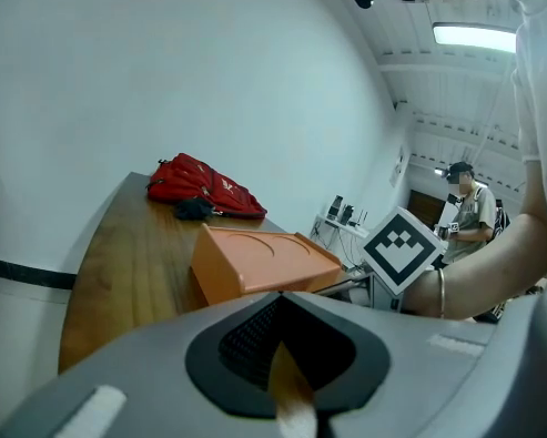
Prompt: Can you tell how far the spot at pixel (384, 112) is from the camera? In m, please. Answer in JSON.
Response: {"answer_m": 1.813}

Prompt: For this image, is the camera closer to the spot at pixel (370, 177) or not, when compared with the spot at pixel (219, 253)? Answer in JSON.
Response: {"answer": false}

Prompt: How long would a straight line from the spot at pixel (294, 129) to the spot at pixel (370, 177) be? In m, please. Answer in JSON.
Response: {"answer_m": 1.657}

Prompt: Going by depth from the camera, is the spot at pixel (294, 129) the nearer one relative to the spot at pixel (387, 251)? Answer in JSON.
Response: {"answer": false}

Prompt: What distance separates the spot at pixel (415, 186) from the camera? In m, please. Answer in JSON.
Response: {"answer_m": 4.217}

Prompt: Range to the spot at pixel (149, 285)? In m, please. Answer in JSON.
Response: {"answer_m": 0.180}

